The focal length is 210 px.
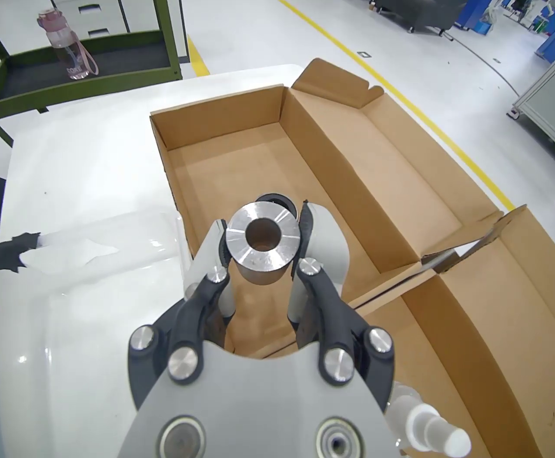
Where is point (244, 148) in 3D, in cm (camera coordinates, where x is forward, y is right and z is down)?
(33.6, -5.5, -13.4)

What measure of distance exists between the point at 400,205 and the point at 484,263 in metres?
0.129

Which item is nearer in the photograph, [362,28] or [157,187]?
[157,187]

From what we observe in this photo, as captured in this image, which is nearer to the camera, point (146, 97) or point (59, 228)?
point (59, 228)

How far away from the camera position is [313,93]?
0.342 m

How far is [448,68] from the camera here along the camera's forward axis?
6.256ft

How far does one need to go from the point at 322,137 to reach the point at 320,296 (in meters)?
0.260

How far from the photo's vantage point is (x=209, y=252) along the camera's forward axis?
10.3 centimetres

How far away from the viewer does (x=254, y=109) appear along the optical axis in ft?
1.073

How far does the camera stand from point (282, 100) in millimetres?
334

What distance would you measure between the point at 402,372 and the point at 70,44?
116.6cm

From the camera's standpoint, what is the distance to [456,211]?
337mm

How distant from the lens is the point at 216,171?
1.025ft

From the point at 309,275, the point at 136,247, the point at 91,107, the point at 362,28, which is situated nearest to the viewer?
the point at 309,275

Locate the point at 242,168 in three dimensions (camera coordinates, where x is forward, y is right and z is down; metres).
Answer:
(0.320, -0.056, -0.095)

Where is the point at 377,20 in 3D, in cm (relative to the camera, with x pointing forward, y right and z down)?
(228.0, 123.9, -256.3)

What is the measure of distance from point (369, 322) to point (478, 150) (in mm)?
1841

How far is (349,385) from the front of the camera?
0.056 m

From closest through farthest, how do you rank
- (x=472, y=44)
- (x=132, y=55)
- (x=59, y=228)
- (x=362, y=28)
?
(x=59, y=228) → (x=132, y=55) → (x=362, y=28) → (x=472, y=44)

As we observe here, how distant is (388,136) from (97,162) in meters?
0.517

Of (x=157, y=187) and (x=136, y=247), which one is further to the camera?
(x=157, y=187)

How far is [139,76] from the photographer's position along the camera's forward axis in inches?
24.90

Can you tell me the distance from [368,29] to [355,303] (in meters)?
3.108
